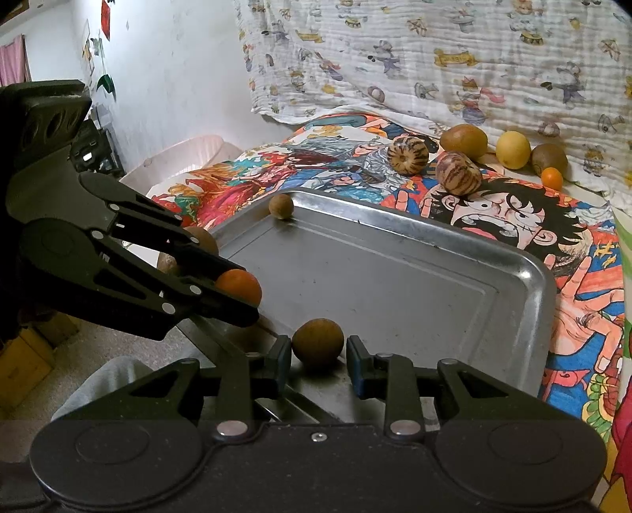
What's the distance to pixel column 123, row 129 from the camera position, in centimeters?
201.6 cm
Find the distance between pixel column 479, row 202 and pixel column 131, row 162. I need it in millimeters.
3064 mm
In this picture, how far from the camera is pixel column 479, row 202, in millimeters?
290 mm
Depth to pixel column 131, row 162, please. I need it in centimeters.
234.3 cm
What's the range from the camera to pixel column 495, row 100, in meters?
0.335 m
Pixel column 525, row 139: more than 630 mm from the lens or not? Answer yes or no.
No
